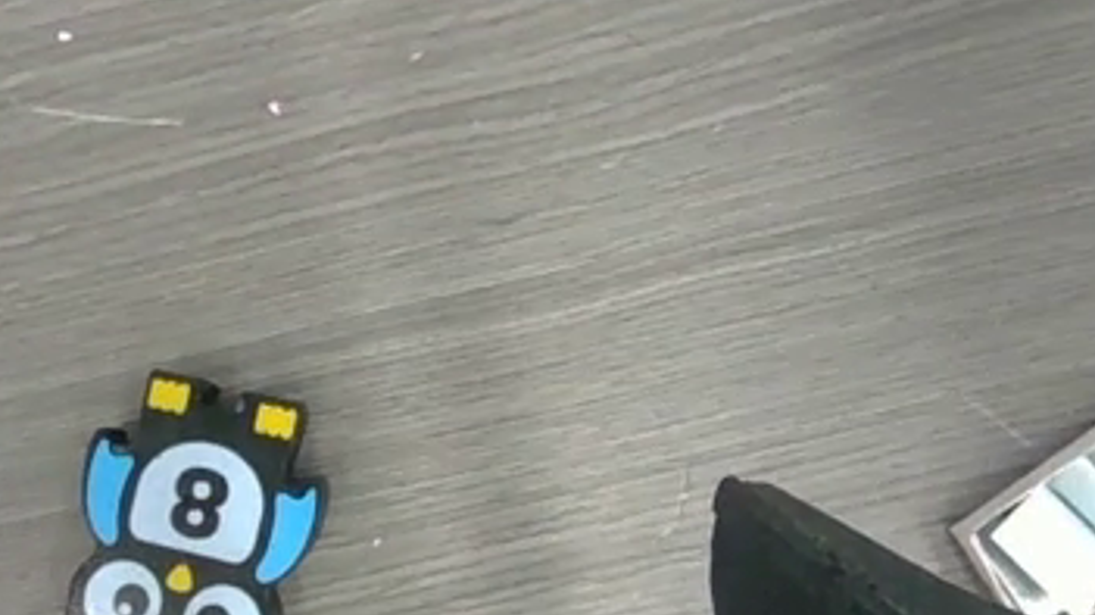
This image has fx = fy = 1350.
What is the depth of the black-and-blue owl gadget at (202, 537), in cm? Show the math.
Real span ≈ 4.9 cm
Edges: (87, 509), (299, 562)
Span in the image = √((299 - 87)² + (562 - 509)²) = 219 px
Distance = focal length · real span / span in the image = 1350 · 4.9 / 219 = 30.2 cm
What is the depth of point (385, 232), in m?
0.32
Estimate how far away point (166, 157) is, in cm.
32.8
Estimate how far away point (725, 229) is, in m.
0.32
